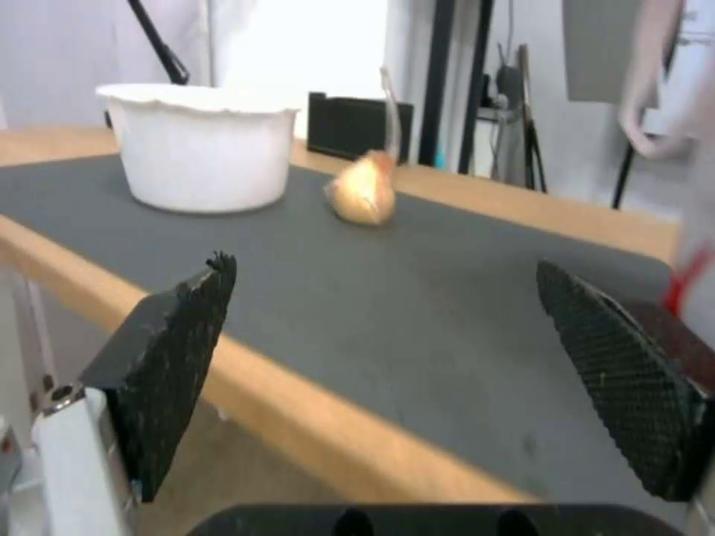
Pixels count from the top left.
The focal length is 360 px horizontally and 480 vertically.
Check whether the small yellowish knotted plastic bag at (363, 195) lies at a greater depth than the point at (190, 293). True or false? True.
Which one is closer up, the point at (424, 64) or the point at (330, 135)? The point at (330, 135).
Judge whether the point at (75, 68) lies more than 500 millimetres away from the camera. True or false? True.
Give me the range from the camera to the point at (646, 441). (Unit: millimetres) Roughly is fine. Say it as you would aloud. Seventy-six millimetres.
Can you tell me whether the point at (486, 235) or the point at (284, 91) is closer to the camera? The point at (486, 235).
